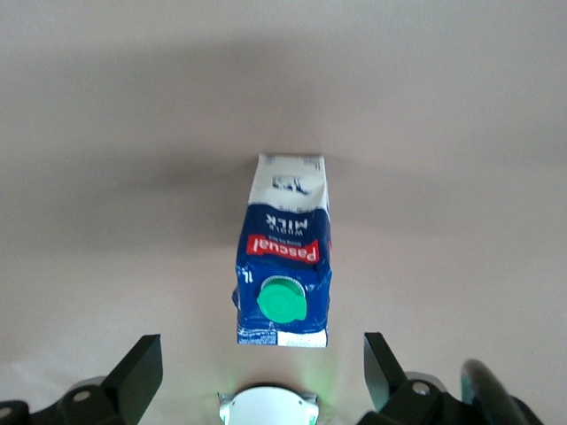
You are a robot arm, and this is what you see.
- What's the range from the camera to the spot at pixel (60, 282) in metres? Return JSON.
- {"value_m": 0.503}
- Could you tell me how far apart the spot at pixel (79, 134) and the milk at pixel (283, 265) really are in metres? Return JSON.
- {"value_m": 0.303}
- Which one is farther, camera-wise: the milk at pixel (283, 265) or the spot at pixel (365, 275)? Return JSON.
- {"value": "spot at pixel (365, 275)"}
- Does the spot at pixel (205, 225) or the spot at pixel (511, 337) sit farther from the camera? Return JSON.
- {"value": "spot at pixel (511, 337)"}
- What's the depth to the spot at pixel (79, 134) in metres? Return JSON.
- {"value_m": 0.390}
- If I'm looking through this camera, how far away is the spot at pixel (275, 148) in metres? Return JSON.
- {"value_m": 0.394}
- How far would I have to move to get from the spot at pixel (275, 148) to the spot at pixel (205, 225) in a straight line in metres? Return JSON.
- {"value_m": 0.140}
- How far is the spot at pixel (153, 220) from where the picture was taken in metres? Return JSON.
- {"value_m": 0.446}
